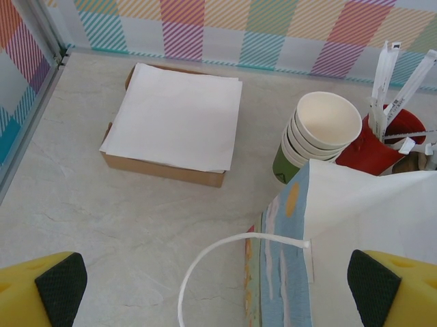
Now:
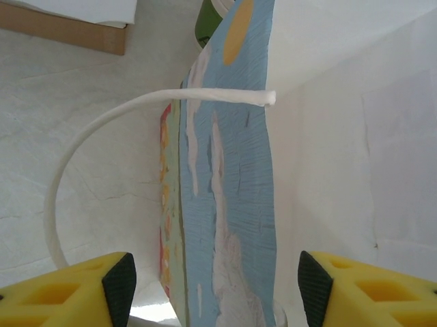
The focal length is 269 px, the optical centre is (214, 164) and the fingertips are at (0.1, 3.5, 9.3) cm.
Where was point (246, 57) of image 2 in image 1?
[295, 217]
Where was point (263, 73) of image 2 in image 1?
[302, 230]
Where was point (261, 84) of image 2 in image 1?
[301, 235]
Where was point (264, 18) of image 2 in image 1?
[303, 200]
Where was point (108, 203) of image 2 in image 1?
[202, 303]
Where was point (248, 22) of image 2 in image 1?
[295, 198]
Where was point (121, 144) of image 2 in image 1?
[215, 254]
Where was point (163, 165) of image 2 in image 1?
[247, 274]
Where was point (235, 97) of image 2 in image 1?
[288, 241]
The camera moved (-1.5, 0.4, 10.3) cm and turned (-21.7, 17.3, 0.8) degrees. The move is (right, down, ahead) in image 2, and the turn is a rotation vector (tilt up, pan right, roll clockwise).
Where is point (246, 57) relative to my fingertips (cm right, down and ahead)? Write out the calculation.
Same point in image 1: (295, 217)
Lens distortion: small
Without the rotation = (295, 217) rotated by (21.7, -17.3, -0.8) degrees = (210, 113)
Disparity in y = 113 − 57 = 56 px
Pixels from centre = 113 − 164 = -51 px
Depth = (focal length × move down − pixels from centre × move ahead) / disparity = (269 × 0.4 − (-51) × 10.3) / 56 = (107.6 − (-525.3)) / 56 = 632.9 / 56 = 11.3 cm
Right of the camera = (x − centre x) × depth / focal length = (246 − 214) × 11.3 / 269 = 1.3 cm
Down from the camera = (y − centre y) × depth / focal length = (57 − 164) × 11.3 / 269 = -4.5 cm
Offset = (right, down, depth) − fingertips = (1.3, -4.5, 11.3) − (0.1, 3.5, 9.3) = (1.2, -8.0, 2.0) cm
Between the fingers? no
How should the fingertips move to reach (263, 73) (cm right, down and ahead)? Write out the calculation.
Same point in image 1: (302, 230)
Lens distortion: small
Without the rotation = (302, 230) rotated by (21.7, -17.3, -0.8) degrees = (216, 125)
Disparity in y = 125 − 73 = 52 px
Pixels from centre = 125 − 164 = -39 px
Depth = (focal length × move down − pixels from centre × move ahead) / disparity = (269 × 0.4 − (-39) × 10.3) / 52 = (107.6 − (-401.7)) / 52 = 509.3 / 52 = 9.8 cm
Right of the camera = (x − centre x) × depth / focal length = (263 − 214) × 9.8 / 269 = 1.8 cm
Down from the camera = (y − centre y) × depth / focal length = (73 − 164) × 9.8 / 269 = -3.3 cm
Offset = (right, down, depth) − fingertips = (1.8, -3.3, 9.8) − (0.1, 3.5, 9.3) = (1.7, -6.8, 0.5) cm
Between the fingers? no
